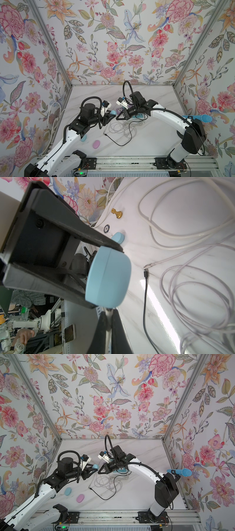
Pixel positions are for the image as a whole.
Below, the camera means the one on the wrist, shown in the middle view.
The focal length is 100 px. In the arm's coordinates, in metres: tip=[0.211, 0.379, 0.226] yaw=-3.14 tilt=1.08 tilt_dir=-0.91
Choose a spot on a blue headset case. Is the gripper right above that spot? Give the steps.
Blue headset case: pixel (109, 276)
Going straight down, the gripper lands at: (171, 306)
Error right in the picture ~ 0.035 m (measured parallel to the ground, though from here the point appears left of the landing spot)
Error up in the picture ~ 0.030 m
Picture right, in the arm's axes = (cos(yaw), sin(yaw)) = (cos(-3.14), sin(-3.14)) = (-1.000, -0.002)
Picture up, in the arm's axes = (-sin(yaw), cos(yaw)) = (0.002, -1.000)
Move = error right * picture right + error up * picture up = 0.035 * (-1.000, -0.002) + 0.030 * (0.002, -1.000) = (-0.035, -0.030) m
Goal = tip + move = (0.211, 0.379) + (-0.035, -0.030) = (0.176, 0.349) m
Distance to move = sqrt((-0.035)**2 + (-0.030)**2) = 0.046 m
Lined up (within 0.02 m)? 0.046 >= 0.02, so no
